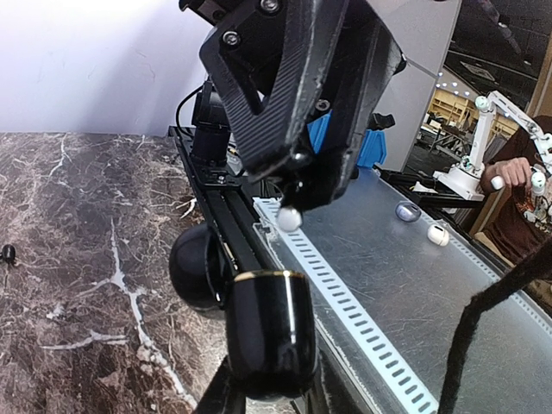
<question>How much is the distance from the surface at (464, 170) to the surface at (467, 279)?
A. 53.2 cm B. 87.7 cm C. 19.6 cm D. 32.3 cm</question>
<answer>A.</answer>
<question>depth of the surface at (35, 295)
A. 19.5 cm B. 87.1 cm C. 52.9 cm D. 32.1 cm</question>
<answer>A.</answer>
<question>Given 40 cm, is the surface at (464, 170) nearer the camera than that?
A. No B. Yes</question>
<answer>A.</answer>
